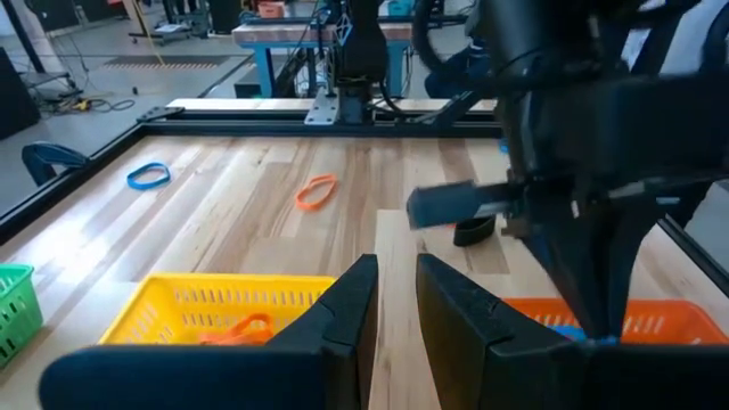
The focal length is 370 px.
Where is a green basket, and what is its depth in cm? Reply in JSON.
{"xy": [21, 318], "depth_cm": 28.7}
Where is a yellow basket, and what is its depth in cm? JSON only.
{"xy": [183, 305], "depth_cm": 28.8}
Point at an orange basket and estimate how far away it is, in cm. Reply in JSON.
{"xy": [666, 322], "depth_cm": 25.0}
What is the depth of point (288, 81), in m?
2.026
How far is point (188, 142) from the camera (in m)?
0.606
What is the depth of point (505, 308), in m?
0.071
